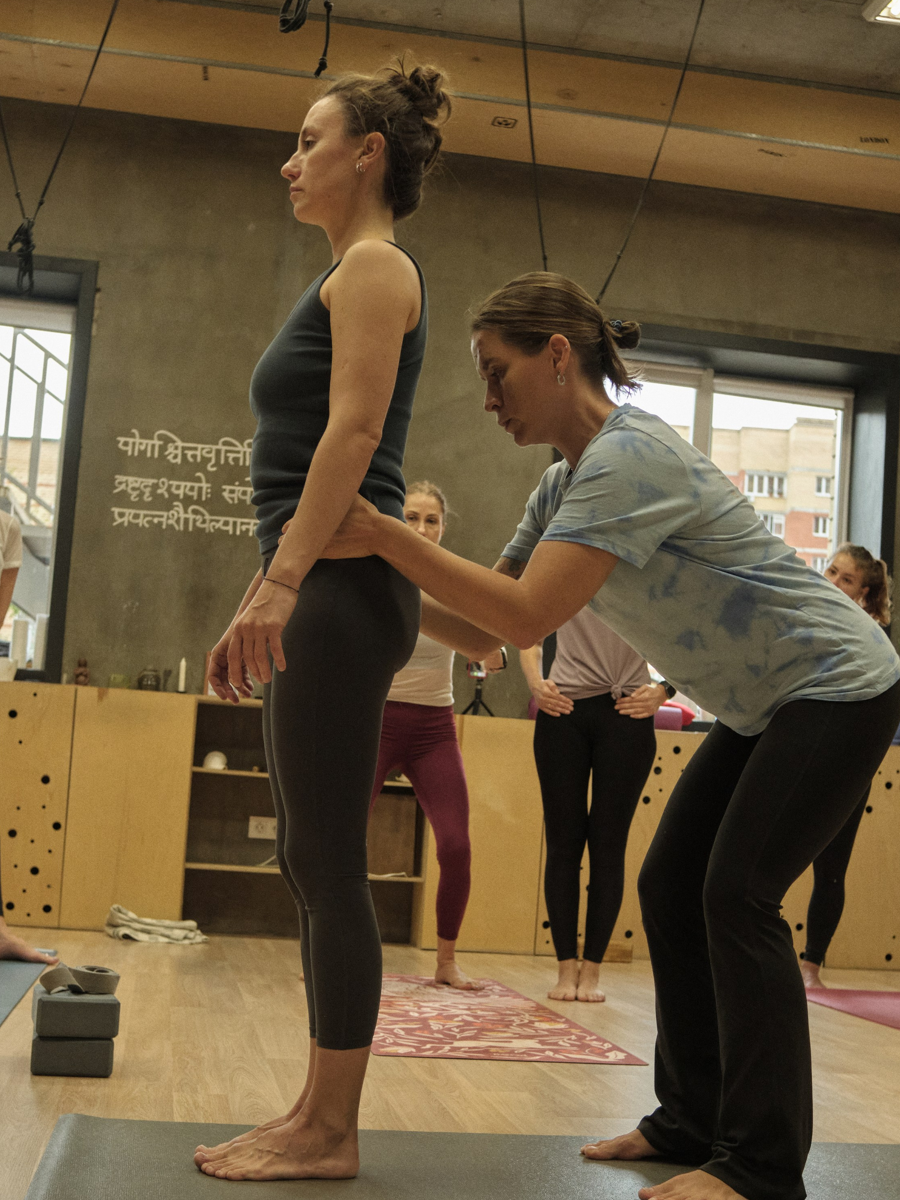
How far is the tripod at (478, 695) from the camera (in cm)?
684.4
